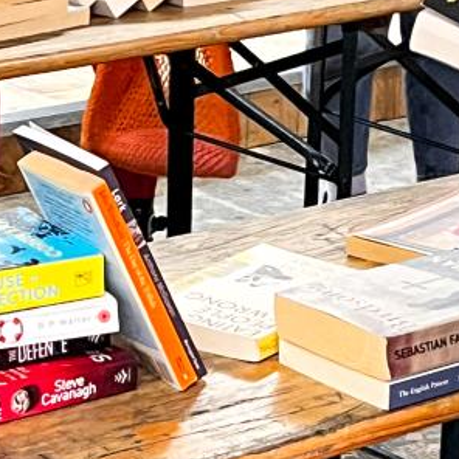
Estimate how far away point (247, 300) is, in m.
2.064
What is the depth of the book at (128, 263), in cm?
184.0
